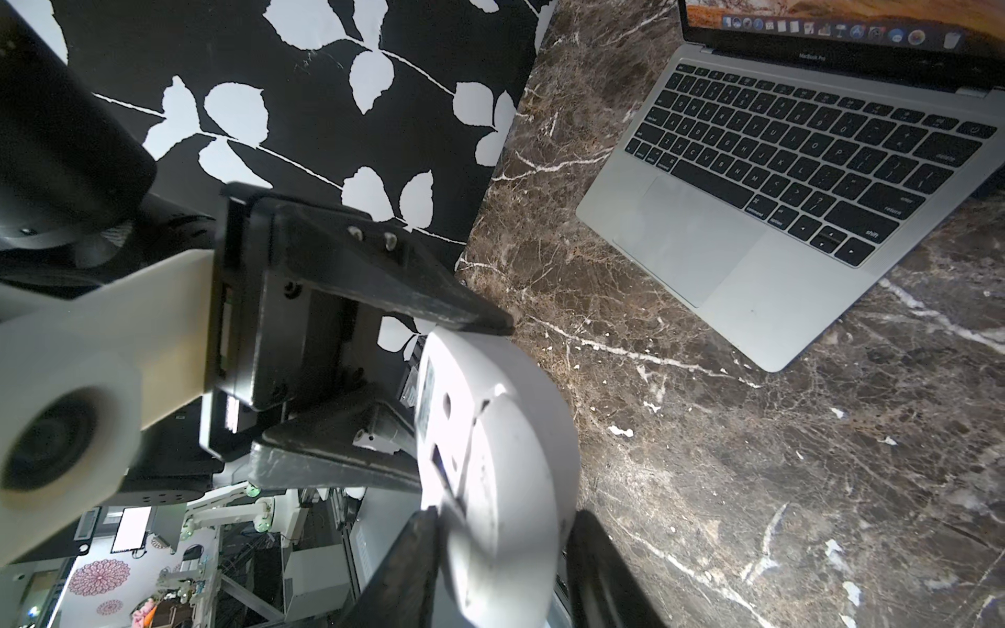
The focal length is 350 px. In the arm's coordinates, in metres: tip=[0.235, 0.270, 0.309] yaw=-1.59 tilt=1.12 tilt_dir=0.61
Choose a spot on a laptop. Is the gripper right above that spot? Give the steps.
Laptop: at (814, 134)
Where the gripper would land: (792, 487)
Gap right in the image ≈ 0.077 m
Gap up in the image ≈ 0.263 m
Image right, in the arm's axes = (cos(yaw), sin(yaw)) = (cos(-1.59), sin(-1.59)) = (-0.019, -1.000)
Image up, in the arm's axes = (-sin(yaw), cos(yaw)) = (1.000, -0.019)
Move = gap right × image right + gap up × image up = 0.077 × (-0.019, -1.000) + 0.263 × (1.000, -0.019) = (0.262, -0.082) m
Target = tip + move = (0.235, 0.270) + (0.262, -0.082) = (0.497, 0.188) m
Distance to move = √(0.262² + (-0.082)²) = 0.275 m
Lined up (within 0.02 m)? 0.275 ≥ 0.02, so no
